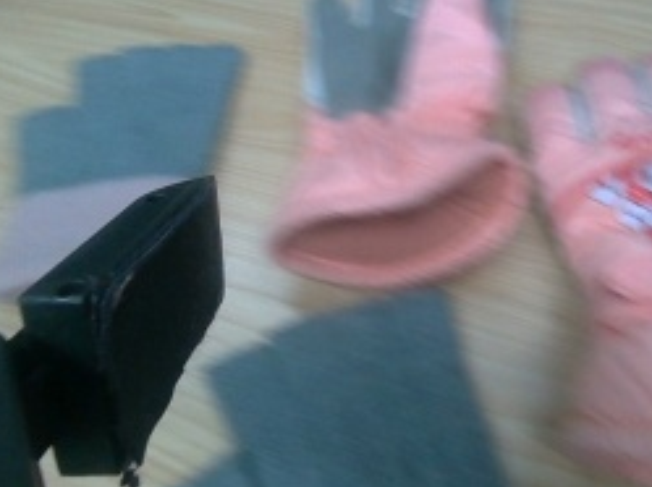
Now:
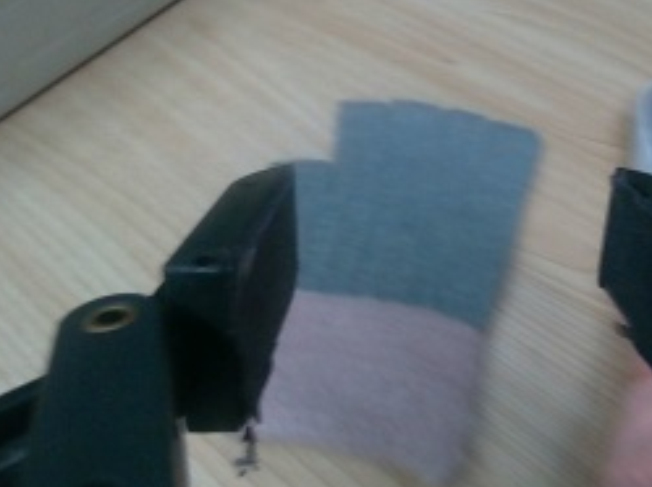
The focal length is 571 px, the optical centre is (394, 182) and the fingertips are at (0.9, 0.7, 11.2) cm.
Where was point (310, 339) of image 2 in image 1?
[59, 217]
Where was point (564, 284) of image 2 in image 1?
[265, 141]
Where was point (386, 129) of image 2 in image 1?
[118, 73]
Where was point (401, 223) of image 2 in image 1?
[131, 128]
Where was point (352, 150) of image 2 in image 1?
[90, 93]
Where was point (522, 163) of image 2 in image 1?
[227, 69]
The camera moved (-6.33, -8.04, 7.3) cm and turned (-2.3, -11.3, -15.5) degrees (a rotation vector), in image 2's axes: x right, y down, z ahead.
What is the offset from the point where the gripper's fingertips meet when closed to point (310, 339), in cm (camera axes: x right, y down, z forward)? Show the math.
In image 1: (59, 217)
Lens distortion: small
Corrected for the turn = (59, 217) rotated by (2.3, 11.3, 15.5) degrees = (200, 124)
Shift in y = 124 − 339 = -215 px
Pixels from centre = 124 − 182 = -58 px
Depth = (focal length × move down − pixels from centre × move ahead) ÷ shift = (571 × (-8.04) − (-58) × 7.3) ÷ (-215) = (-4590.84 − (-423.4)) ÷ (-215) = -4167.44 ÷ (-215) = 19.4 cm
Right of the camera = (x − centre x) × depth ÷ focal length = (310 − 394) × 19.4 ÷ 571 = -2.9 cm
Down from the camera = (y − centre y) × depth ÷ focal length = (339 − 182) × 19.4 ÷ 571 = 5.3 cm
Offset = (right, down, depth) − fingertips = (-2.9, 5.3, 19.4) − (0.9, 0.7, 11.2) = (-3.8, 4.6, 8.2) cm
Would the fingertips close on that exact spot? no
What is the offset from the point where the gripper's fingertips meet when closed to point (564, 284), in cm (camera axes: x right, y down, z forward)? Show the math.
In image 1: (265, 141)
Lens distortion: small
Corrected for the turn = (265, 141) rotated by (2.3, 11.3, 15.5) degrees = (396, 102)
Shift in y = 102 − 284 = -182 px
Pixels from centre = 102 − 182 = -80 px
Depth = (focal length × move down − pixels from centre × move ahead) ÷ shift = (571 × (-8.04) − (-80) × 7.3) ÷ (-182) = (-4590.84 − (-584)) ÷ (-182) = -4006.84 ÷ (-182) = 22.0 cm
Right of the camera = (x − centre x) × depth ÷ focal length = (564 − 394) × 22.0 ÷ 571 = 6.5 cm
Down from the camera = (y − centre y) × depth ÷ focal length = (284 − 182) × 22.0 ÷ 571 = 3.9 cm
Offset = (right, down, depth) − fingertips = (6.5, 3.9, 22.0) − (0.9, 0.7, 11.2) = (5.6, 3.2, 10.8) cm
Would the fingertips close on that exact spot? no
